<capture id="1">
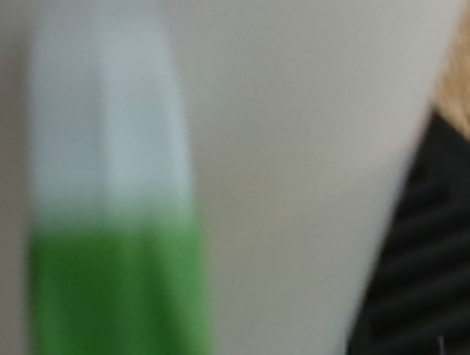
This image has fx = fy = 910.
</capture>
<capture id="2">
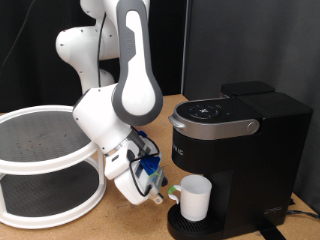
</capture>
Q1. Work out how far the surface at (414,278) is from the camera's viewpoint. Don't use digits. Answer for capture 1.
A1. Fourteen centimetres.

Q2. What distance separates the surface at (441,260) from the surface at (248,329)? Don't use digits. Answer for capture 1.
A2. Six centimetres.

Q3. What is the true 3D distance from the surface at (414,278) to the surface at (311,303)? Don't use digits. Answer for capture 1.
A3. Five centimetres.

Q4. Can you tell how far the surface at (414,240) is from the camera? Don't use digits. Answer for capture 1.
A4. Fourteen centimetres.

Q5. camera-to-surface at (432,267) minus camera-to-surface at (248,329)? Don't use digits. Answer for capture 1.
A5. Five centimetres.

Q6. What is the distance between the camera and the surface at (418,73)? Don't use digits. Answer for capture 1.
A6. Seven centimetres.

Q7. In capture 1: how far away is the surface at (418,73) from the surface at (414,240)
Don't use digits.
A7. Seven centimetres.

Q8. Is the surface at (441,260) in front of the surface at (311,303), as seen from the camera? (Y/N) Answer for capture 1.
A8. N.

